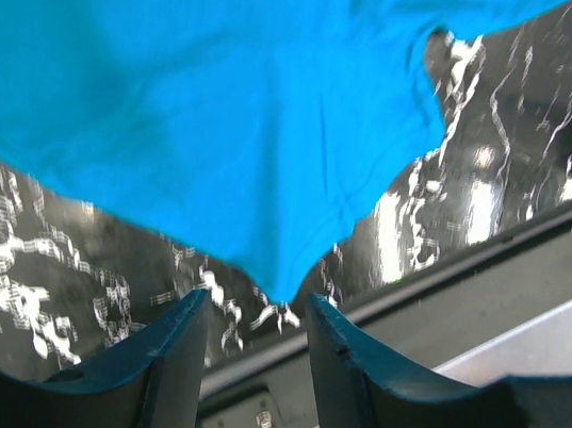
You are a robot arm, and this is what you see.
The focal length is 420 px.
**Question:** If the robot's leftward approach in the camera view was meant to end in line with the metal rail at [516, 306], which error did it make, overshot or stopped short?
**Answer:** overshot

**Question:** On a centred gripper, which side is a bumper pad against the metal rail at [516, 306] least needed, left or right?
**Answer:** left

